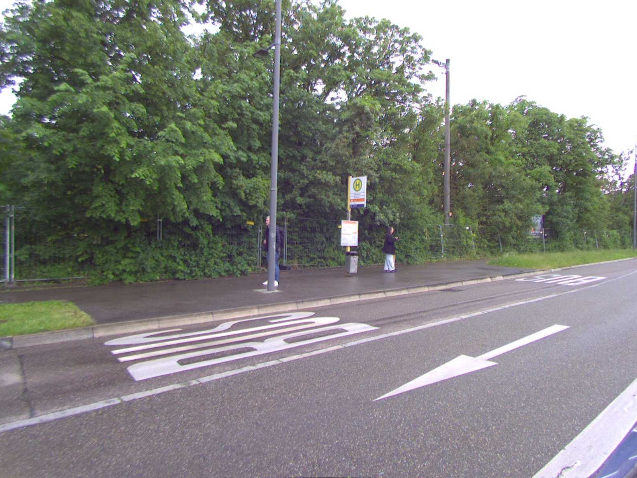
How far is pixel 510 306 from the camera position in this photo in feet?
28.8

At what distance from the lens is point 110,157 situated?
1074cm

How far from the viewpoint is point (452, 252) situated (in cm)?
2219

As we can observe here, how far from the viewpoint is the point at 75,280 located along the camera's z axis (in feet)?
35.2

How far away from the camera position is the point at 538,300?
31.9 feet

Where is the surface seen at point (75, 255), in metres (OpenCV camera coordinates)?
(-6.54, 0.41, 10.81)

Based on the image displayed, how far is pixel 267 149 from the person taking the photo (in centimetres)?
1577

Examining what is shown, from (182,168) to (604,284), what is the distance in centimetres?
1363

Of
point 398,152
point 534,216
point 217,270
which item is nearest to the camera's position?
point 217,270

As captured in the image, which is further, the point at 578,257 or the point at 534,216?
the point at 534,216

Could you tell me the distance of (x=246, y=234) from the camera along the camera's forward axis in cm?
1414

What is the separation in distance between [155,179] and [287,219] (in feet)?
24.5

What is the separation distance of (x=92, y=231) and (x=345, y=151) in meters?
8.66

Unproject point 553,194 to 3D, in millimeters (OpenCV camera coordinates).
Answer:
(19347, -3485, 31946)

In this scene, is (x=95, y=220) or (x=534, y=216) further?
(x=534, y=216)

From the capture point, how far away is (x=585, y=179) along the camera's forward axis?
3650 centimetres

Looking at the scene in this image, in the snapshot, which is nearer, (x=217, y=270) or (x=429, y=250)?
(x=217, y=270)

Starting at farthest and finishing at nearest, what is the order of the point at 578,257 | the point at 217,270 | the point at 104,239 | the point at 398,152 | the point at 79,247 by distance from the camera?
1. the point at 578,257
2. the point at 398,152
3. the point at 217,270
4. the point at 104,239
5. the point at 79,247

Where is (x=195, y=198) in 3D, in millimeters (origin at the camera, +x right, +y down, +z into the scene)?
(-3782, -1203, 12289)

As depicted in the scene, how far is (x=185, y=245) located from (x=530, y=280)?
12171 mm

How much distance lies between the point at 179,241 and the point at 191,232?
0.60 meters

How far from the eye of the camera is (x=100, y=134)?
33.3 feet

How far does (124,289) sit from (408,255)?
531 inches
